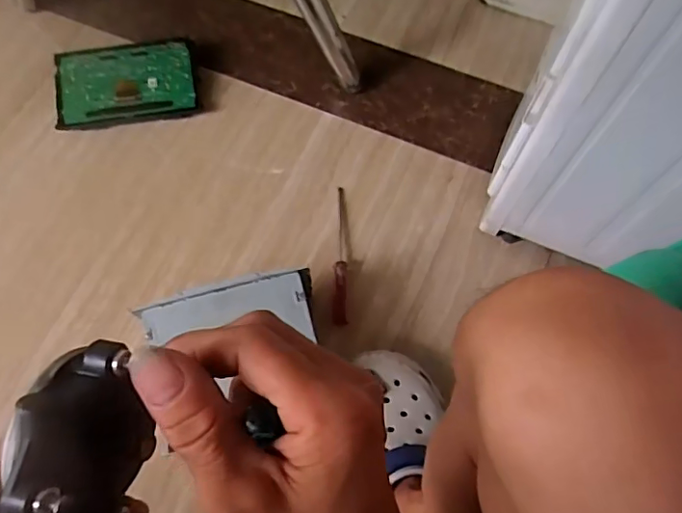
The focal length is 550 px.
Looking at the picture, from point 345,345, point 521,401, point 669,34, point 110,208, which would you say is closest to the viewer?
point 521,401

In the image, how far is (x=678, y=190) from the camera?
47.8cm

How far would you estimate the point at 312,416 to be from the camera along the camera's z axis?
0.613 ft

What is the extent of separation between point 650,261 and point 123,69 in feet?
2.33

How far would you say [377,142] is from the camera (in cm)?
75.4

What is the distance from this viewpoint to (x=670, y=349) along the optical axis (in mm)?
190

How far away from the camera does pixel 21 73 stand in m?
0.83

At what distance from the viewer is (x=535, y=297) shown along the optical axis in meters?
0.23

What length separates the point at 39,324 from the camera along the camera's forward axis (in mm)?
700

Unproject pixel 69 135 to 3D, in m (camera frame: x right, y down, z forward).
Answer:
(-0.386, -0.172, 0.777)

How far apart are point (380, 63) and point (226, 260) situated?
35.8cm

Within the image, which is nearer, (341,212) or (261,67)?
(341,212)

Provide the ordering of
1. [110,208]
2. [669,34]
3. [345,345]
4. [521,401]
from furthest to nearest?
1. [110,208]
2. [345,345]
3. [669,34]
4. [521,401]

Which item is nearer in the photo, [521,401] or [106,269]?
[521,401]

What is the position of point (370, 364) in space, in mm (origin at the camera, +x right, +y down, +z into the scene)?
(33, 120, 610)

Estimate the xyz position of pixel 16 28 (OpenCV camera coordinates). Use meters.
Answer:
(-0.508, -0.357, 0.856)

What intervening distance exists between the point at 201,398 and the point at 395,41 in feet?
2.50

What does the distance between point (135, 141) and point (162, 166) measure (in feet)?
0.20

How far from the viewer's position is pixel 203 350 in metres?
0.20

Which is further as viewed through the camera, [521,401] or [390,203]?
[390,203]

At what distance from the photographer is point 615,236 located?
0.58 metres

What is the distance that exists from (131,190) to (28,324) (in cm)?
21.7

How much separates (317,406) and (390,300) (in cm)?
51.3
